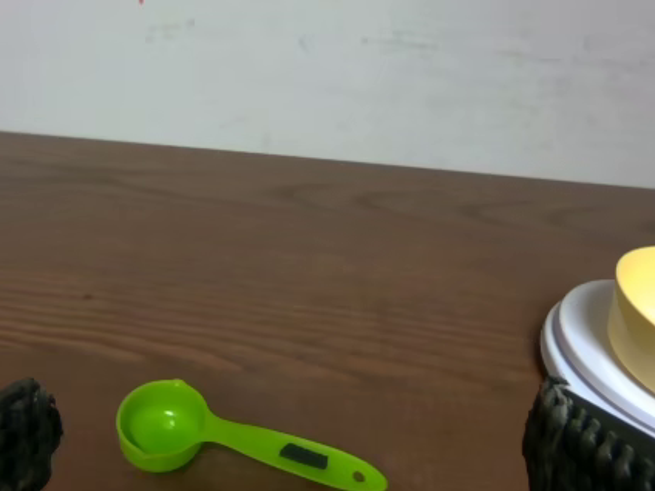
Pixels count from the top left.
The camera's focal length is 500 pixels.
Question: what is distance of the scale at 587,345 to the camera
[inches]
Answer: 12.5 inches

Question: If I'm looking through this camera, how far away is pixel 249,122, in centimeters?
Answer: 59.0 centimeters

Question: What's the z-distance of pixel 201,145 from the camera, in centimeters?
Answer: 60.6 centimeters

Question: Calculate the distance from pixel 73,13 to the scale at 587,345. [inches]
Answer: 22.7 inches

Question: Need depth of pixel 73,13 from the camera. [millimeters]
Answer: 523 millimeters

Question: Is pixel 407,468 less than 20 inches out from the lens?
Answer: Yes

